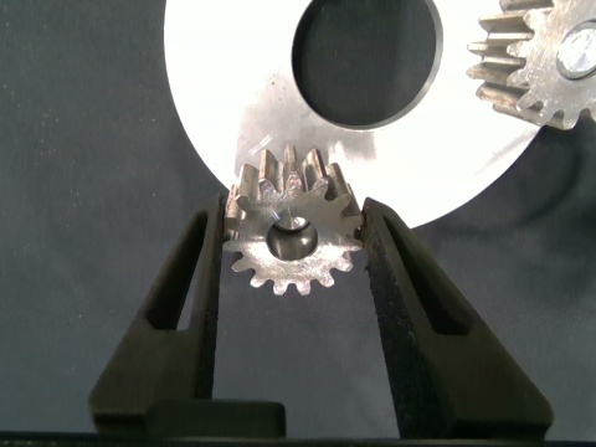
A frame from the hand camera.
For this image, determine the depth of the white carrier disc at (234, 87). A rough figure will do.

It's about 14 centimeters away.

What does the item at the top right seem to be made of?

Silvery metal, perhaps steel

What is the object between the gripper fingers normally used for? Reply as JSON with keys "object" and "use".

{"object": "gear", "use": "transmitting rotation and torque by meshing with other gears"}

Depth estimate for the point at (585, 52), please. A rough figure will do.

Roughly 12 centimeters from the viewpoint.

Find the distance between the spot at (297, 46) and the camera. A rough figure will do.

The camera is 14 centimeters from the spot at (297, 46).

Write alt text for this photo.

A dark two-fingered gripper holds a toothed metal part over a pale disc with a round hole, on a dark surface.

